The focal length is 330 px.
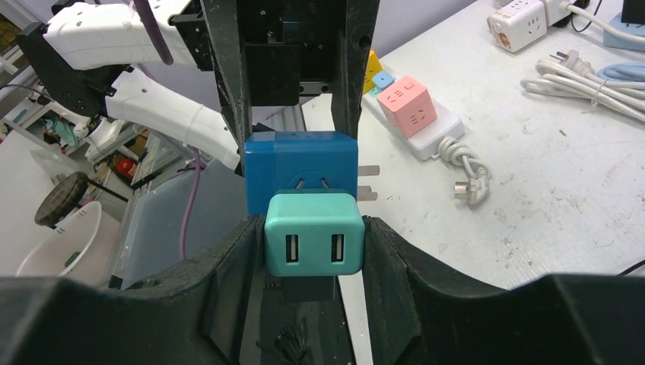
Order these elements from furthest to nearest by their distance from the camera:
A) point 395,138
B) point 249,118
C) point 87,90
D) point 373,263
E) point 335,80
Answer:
1. point 395,138
2. point 87,90
3. point 335,80
4. point 249,118
5. point 373,263

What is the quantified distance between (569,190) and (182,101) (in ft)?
1.68

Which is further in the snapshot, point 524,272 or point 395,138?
point 395,138

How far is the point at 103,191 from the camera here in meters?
2.09

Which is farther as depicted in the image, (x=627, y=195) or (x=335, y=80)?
(x=627, y=195)

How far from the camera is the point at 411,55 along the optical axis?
0.68 m

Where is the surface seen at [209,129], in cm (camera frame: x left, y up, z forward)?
(16.0, 7.6, 47.7)

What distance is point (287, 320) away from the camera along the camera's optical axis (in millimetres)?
463

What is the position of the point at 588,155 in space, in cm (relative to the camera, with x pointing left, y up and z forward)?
(-32.0, 3.2, 38.9)

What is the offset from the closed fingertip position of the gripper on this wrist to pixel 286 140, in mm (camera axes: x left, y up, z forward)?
(15, 40, 23)

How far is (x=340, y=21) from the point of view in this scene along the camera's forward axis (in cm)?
21.9

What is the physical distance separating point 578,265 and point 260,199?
0.34 m

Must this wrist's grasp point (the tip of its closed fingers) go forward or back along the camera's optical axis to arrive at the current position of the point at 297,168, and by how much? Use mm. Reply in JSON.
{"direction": "forward", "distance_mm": 21}

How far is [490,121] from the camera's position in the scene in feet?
1.60

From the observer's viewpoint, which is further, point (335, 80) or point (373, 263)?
point (335, 80)

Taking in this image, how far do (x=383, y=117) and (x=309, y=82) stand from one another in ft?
1.12

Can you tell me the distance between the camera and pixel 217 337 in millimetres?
76

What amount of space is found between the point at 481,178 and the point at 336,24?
0.976ft

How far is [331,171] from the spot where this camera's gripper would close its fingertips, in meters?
0.03

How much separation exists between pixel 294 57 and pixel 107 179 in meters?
2.75

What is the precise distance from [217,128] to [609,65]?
534mm

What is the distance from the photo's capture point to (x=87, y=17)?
1.200 ft

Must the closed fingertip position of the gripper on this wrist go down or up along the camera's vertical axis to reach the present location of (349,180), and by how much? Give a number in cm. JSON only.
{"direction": "up", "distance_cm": 1.9}

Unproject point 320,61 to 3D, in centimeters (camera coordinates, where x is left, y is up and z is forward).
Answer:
(0.0, 9.0, 24.8)

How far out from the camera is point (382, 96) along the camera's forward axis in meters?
0.50

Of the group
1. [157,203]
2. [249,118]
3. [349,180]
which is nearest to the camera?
[349,180]

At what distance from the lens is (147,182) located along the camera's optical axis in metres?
0.97
